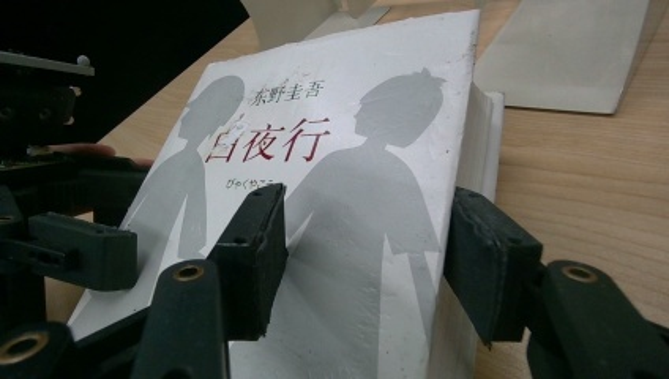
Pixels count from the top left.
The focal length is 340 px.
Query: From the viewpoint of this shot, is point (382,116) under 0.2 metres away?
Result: Yes.
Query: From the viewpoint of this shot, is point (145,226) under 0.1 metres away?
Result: No.
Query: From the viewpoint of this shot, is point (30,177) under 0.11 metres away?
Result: No.
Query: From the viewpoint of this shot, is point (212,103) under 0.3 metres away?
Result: Yes.
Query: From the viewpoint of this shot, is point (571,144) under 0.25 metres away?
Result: Yes.
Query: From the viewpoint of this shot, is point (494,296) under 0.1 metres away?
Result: Yes.
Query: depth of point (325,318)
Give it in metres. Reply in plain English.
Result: As far as I can tell, point (325,318) is 0.083 metres from the camera.
